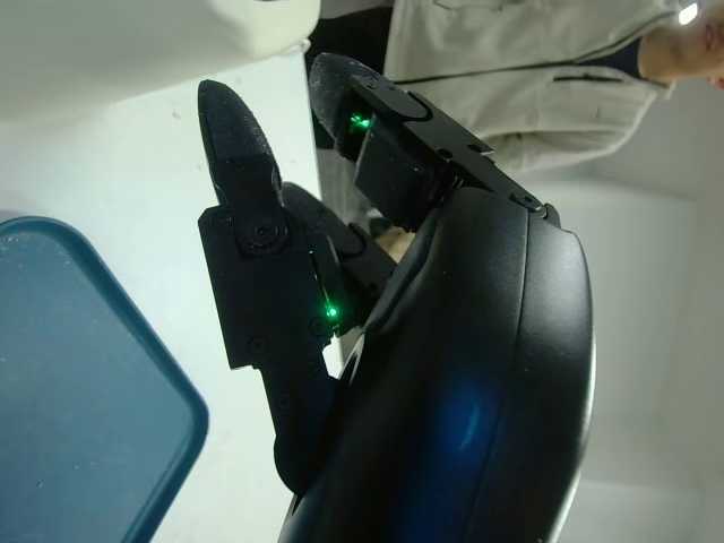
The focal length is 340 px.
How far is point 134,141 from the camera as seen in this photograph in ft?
0.844

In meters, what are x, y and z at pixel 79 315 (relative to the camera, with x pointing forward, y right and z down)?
(0.222, -0.178, 0.033)

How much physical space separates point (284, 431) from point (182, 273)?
11.25 inches

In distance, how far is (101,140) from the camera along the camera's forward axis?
232 millimetres

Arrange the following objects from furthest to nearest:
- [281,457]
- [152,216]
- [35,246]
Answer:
1. [152,216]
2. [35,246]
3. [281,457]

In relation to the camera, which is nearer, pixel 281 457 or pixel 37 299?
pixel 281 457

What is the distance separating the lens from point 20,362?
19.0cm

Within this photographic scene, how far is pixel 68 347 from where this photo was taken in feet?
0.705

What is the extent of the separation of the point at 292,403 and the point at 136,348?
0.818 ft

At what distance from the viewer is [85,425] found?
0.733ft

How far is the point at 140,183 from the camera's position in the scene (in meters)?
0.266

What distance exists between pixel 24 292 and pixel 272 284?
205mm

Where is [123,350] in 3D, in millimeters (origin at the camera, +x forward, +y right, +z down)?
(253, -169, 63)

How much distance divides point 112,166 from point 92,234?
5.1 cm

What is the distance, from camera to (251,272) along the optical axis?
7.6cm

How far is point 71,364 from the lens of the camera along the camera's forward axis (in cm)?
21.7

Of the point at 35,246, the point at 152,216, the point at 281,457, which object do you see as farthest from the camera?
the point at 152,216

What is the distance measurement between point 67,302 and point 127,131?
12.9 cm

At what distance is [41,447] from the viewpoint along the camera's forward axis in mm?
197

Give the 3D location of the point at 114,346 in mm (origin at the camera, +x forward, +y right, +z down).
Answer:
(246, -171, 59)

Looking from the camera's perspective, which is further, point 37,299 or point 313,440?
point 37,299

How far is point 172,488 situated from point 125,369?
4.32 inches

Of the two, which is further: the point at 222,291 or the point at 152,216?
the point at 152,216
